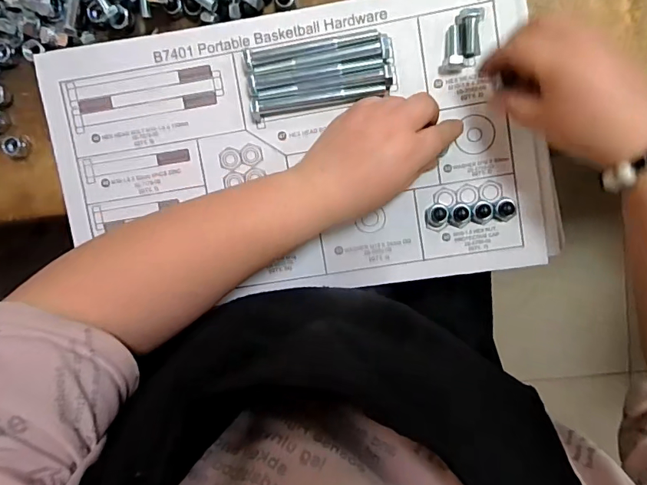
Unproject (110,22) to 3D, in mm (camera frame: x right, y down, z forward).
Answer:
(-172, -178, 364)

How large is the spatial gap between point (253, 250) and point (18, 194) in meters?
0.255

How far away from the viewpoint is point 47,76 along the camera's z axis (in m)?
0.365

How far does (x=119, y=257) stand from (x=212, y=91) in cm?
16.4

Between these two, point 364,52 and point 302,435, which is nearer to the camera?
point 302,435

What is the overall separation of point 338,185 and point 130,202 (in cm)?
18.7

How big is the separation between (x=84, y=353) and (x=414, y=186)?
0.830ft

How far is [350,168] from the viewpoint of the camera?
0.297m

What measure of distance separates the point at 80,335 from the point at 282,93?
0.222m

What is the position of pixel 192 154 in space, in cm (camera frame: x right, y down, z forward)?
(-10.7, -7.2, 36.8)

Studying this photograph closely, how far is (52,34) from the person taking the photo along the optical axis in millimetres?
369

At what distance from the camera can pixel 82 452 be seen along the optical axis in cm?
20.7

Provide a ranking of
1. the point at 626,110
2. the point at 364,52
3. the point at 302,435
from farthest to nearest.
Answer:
the point at 364,52, the point at 626,110, the point at 302,435

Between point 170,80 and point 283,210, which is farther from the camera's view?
point 170,80

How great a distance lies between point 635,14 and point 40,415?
0.471 metres

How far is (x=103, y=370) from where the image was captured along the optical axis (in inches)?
9.27

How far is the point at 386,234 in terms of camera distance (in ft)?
1.195

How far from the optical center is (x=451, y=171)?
1.168 feet

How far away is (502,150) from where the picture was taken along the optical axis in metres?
0.350

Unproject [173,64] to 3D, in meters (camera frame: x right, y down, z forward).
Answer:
(-0.121, -0.144, 0.363)

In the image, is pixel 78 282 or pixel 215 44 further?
pixel 215 44

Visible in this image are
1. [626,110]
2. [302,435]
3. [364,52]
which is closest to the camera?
[302,435]

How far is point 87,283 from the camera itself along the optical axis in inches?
10.26
